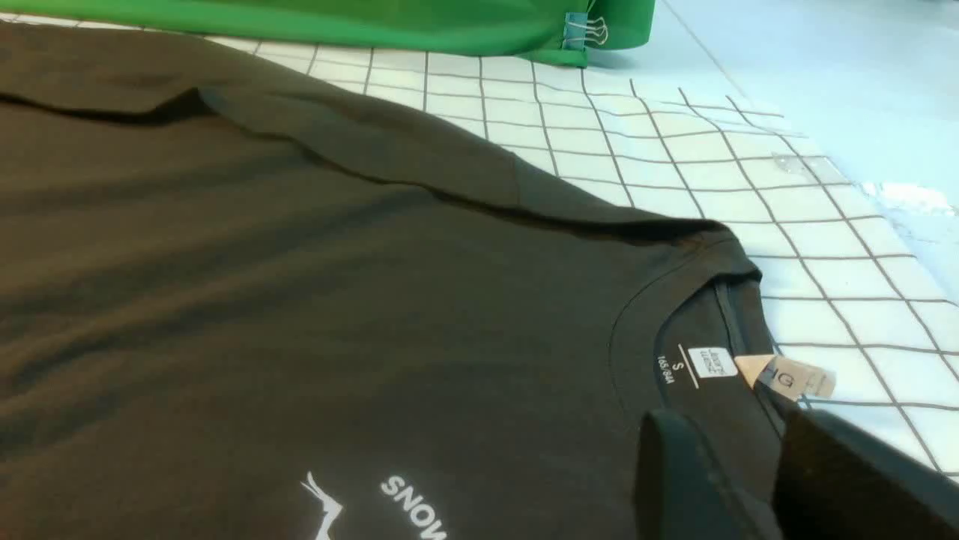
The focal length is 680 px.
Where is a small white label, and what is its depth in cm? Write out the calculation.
Position in the image: (710, 358)
Opposite edges: (693, 363), (733, 360)
Size in the image = sqrt((733 - 693)^2 + (363 - 360)^2) = 40 px
True size: about 2.1 cm
Distance from the camera = focal length * true size / size in the image = 680 * 2.1 / 40 = 35.7 cm
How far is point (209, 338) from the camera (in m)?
0.30
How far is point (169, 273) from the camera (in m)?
0.33
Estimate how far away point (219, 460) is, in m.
0.26
